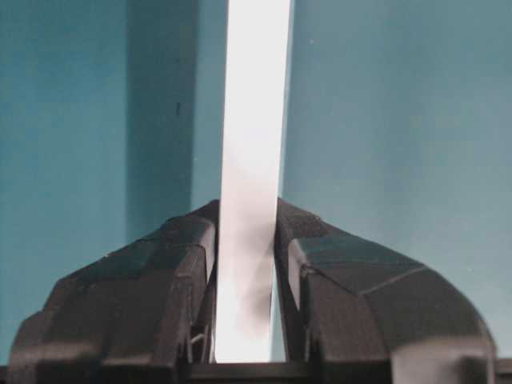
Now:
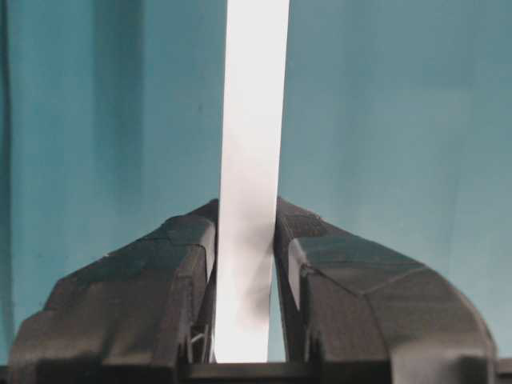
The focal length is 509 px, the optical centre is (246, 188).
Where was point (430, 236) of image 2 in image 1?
[509, 301]
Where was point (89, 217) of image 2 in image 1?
[13, 284]
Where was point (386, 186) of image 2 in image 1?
[445, 231]
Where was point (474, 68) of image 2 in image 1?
out of view
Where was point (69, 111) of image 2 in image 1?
out of view
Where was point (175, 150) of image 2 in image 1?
[135, 186]
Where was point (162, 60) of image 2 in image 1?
[111, 53]
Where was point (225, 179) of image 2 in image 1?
moved
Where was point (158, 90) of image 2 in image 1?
[106, 98]
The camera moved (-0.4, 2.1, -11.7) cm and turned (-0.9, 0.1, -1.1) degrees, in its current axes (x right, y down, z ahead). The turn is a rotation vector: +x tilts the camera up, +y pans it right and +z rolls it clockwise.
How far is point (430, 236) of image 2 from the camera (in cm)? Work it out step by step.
Match in image 1: (509, 301)
Lens distortion: small
With the camera's turn undone = (509, 301) rotated by (0.9, -0.1, 1.1) degrees = (505, 298)
Parallax in x = 505 − 430 = 75 px
Pixels from centre = 505 − 246 = 259 px
Depth = (focal length × move right − pixels from centre × move ahead) ÷ parallax = (509 × (-0.4) − 259 × (-11.7)) ÷ 75 = (-203.6 − (-3030.3)) ÷ 75 = 2826.7 ÷ 75 = 37.7 cm
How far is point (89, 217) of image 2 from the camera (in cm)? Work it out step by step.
Match in image 1: (13, 284)
Lens distortion: small
With the camera's turn undone = (13, 284) rotated by (0.9, -0.1, 1.1) degrees = (11, 271)
Parallax in x = 11 − 89 = -78 px
Pixels from centre = 11 − 246 = -235 px
Depth = (focal length × move right − pixels from centre × move ahead) ÷ parallax = (509 × (-0.4) − (-235) × (-11.7)) ÷ (-78) = (-203.6 − 2749.5) ÷ (-78) = -2953.1 ÷ (-78) = 37.9 cm
